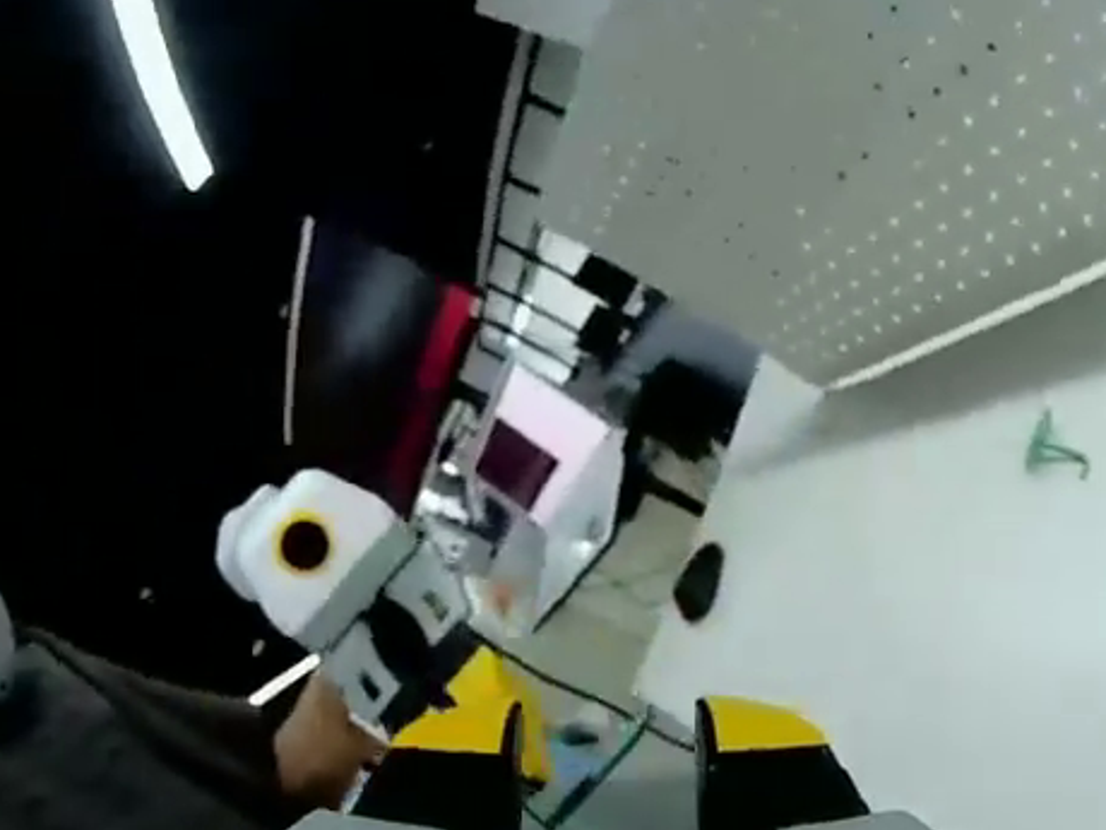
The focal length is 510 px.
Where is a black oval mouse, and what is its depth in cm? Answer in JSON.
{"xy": [698, 588], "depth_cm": 57.5}
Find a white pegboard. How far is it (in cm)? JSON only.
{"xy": [852, 143], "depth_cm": 25.6}
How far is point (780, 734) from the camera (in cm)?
8.1
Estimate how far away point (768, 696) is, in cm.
39.0
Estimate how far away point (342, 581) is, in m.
0.196
